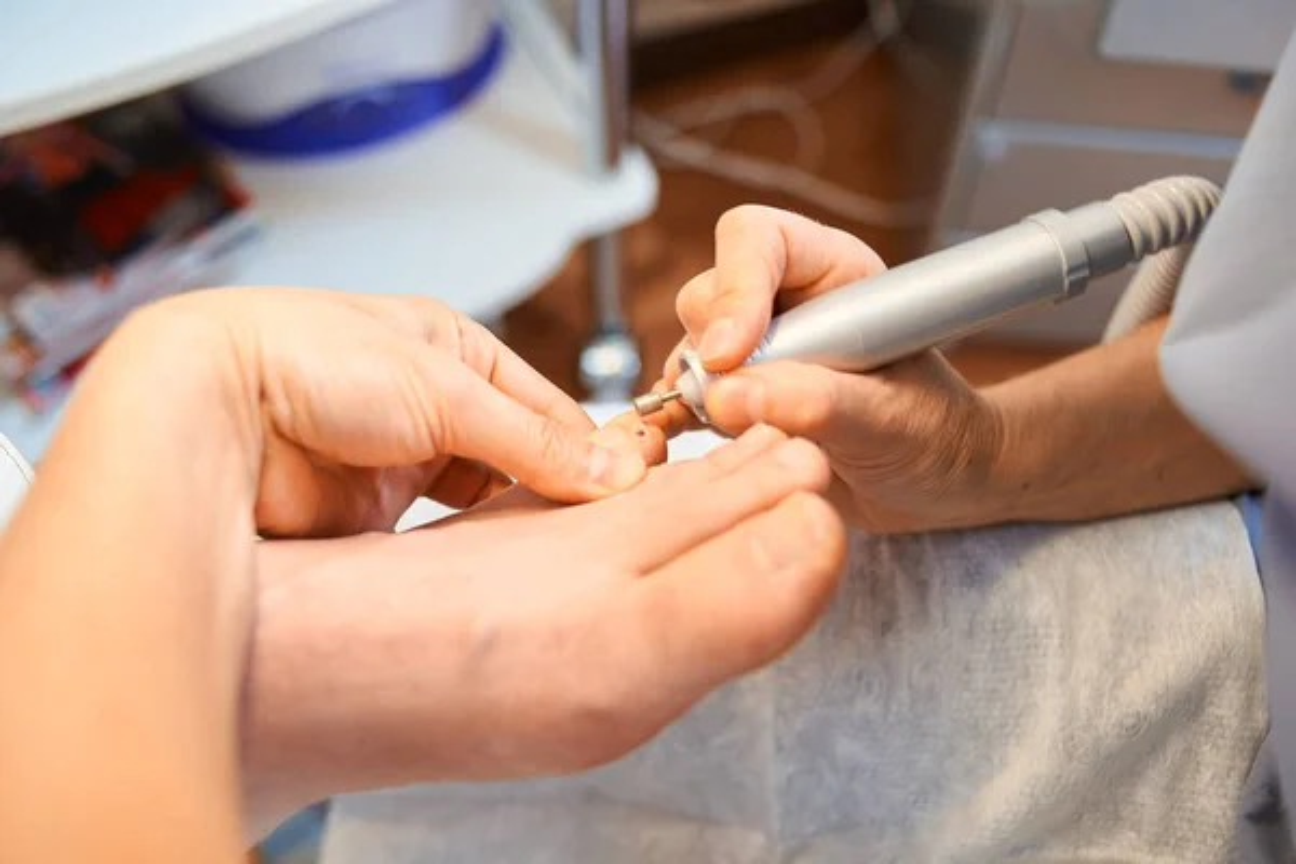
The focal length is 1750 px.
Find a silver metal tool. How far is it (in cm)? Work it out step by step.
Location: (977, 286)
Opposite edges: (636, 402), (1215, 204)
Size in the image = sqrt((1215 - 636)^2 + (402 - 204)^2) = 612 px
Real size: about 18.5 cm
Distance from the camera = focal length * real size / size in the image = 1750 * 18.5 / 612 = 52.9 cm
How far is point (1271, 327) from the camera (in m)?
0.526
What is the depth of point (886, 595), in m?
0.594
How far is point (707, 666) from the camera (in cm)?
48.4
